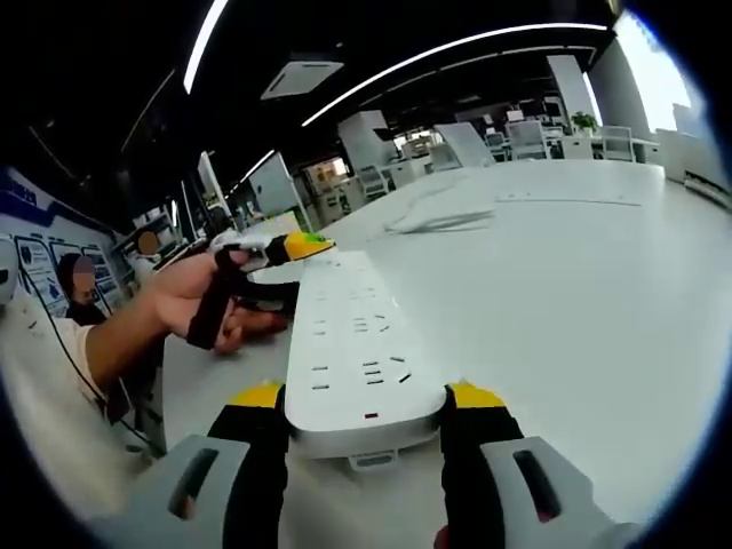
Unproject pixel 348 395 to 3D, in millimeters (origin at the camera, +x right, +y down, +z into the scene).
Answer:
(-7, 48, 89)

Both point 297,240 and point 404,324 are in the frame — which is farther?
point 297,240

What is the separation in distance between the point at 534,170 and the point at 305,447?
804 mm

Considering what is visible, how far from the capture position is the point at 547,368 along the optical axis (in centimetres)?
10.1

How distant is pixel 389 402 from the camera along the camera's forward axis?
85 millimetres

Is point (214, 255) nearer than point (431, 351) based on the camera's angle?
No

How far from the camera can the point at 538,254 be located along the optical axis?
20.1 cm

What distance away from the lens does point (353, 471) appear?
0.092 meters

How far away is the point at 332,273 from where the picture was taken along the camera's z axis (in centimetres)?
21.3

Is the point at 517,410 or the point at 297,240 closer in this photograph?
the point at 517,410

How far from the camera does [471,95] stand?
4.036m

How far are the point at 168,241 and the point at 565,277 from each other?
16.143ft

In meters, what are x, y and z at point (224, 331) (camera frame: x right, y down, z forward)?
(-0.151, 0.058, 0.224)

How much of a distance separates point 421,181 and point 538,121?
2238 millimetres

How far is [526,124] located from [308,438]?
308.4 cm

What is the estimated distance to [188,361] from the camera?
0.247m

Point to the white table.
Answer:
(595, 299)

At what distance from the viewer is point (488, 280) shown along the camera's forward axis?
198 millimetres
